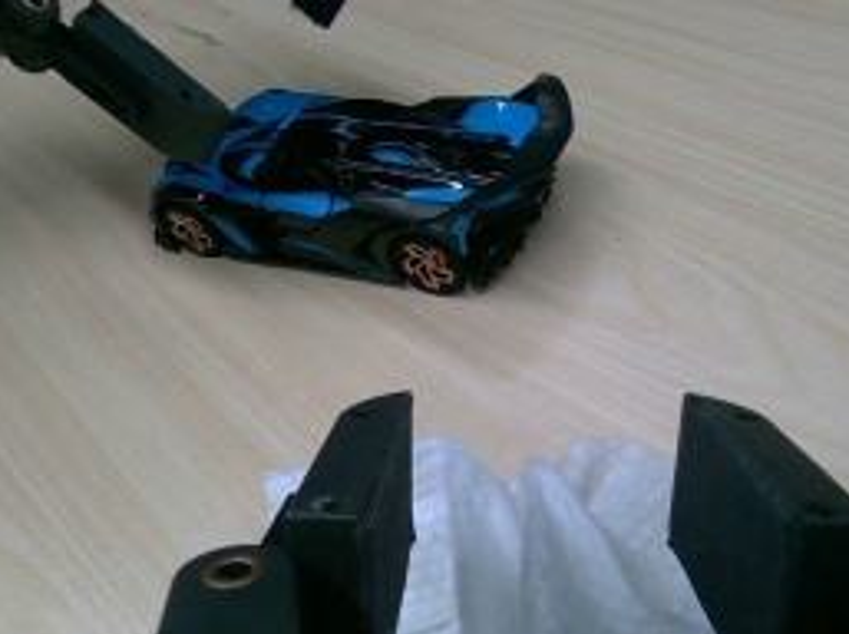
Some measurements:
lens-to-car at (374,189) distance (inches) ... 8.1
max dimension of the car at (374,189) (inches) ... 5.1
